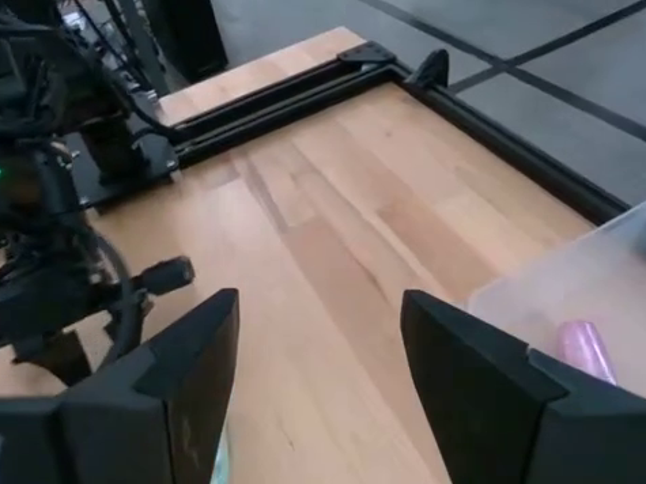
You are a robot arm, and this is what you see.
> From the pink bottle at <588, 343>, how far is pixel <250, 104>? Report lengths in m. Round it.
0.45 meters
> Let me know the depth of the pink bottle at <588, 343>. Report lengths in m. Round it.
0.33 meters
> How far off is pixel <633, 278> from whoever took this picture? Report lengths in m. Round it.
0.37 meters
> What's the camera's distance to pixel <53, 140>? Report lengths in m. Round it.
0.29 meters
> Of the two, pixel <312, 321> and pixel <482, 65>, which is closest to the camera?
pixel <312, 321>
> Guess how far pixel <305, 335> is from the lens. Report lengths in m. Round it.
0.36 meters
